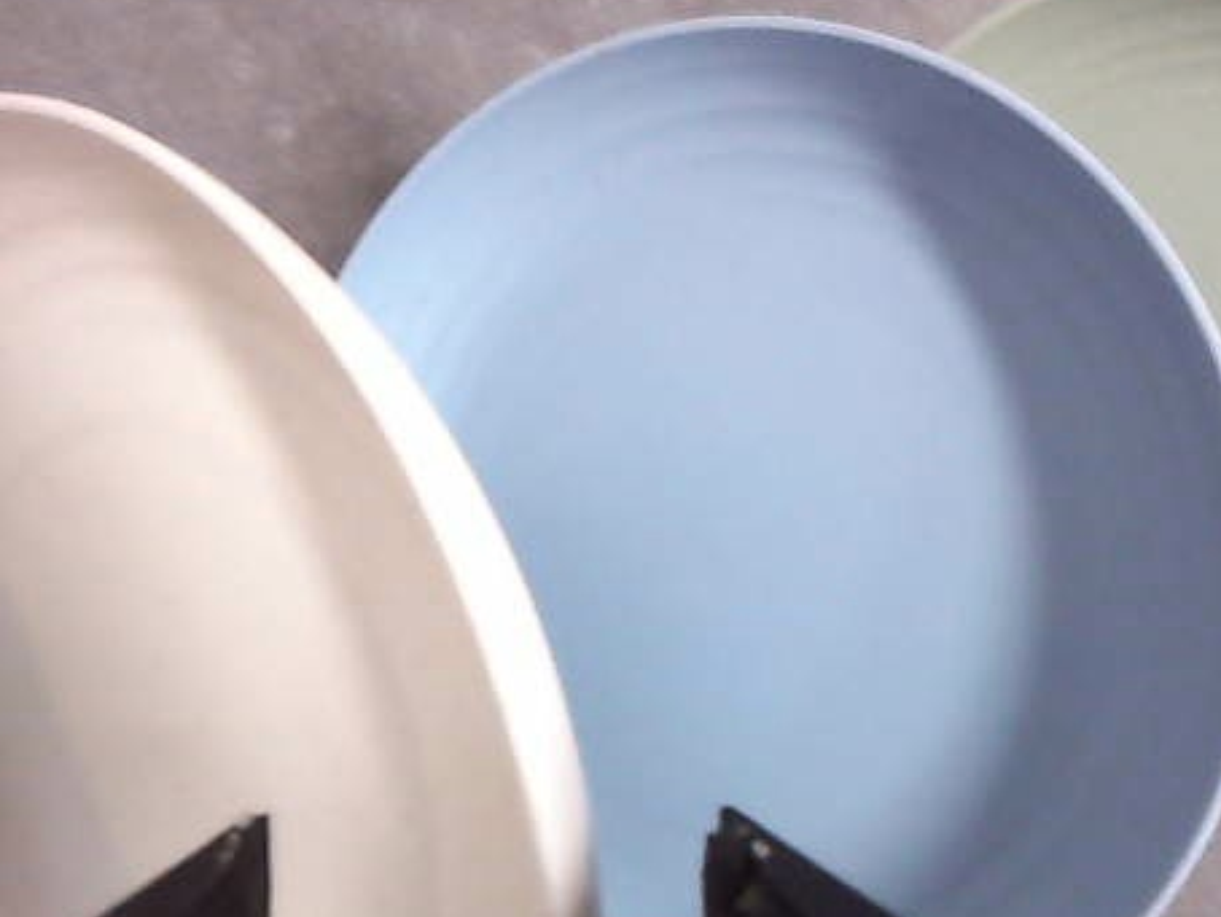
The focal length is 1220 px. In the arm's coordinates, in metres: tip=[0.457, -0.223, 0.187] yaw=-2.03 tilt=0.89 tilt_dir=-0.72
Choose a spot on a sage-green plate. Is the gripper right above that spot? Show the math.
Sage-green plate: pixel (1184, 68)
Going straight down, the gripper lands at: (490, 853)
Offset right in the picture ≈ 0.190 m
Offset up in the picture ≈ 0.225 m
Picture right, in the arm's axes = (cos(yaw), sin(yaw)) = (cos(-2.03), sin(-2.03)) = (-0.443, -0.896)
Picture up, in the arm's axes = (-sin(yaw), cos(yaw)) = (0.896, -0.443)
Move = offset right × picture right + offset up × picture up = 0.190 × (-0.443, -0.896) + 0.225 × (0.896, -0.443) = (0.117, -0.270) m
Goal = tip + move = (0.457, -0.223) + (0.117, -0.270) = (0.574, -0.493) m
Distance to move = √(0.117² + (-0.270)²) = 0.294 m
Lined up (within 0.02 m)? 0.294 ≥ 0.02, so no
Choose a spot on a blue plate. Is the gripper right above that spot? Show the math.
Blue plate: pixel (832, 388)
Going straight down, the gripper lands at: (490, 853)
Offset right in the picture ≈ 0.082 m
Offset up in the picture ≈ 0.112 m
Picture right, in the arm's axes = (cos(yaw), sin(yaw)) = (cos(-2.03), sin(-2.03)) = (-0.443, -0.896)
Picture up, in the arm's axes = (-sin(yaw), cos(yaw)) = (0.896, -0.443)
Move = offset right × picture right + offset up × picture up = 0.082 × (-0.443, -0.896) + 0.112 × (0.896, -0.443) = (0.064, -0.123) m
Goal = tip + move = (0.457, -0.223) + (0.064, -0.123) = (0.521, -0.346) m
Distance to move = √(0.064² + (-0.123)²) = 0.139 m
Lined up (within 0.02 m)? 0.139 ≥ 0.02, so no
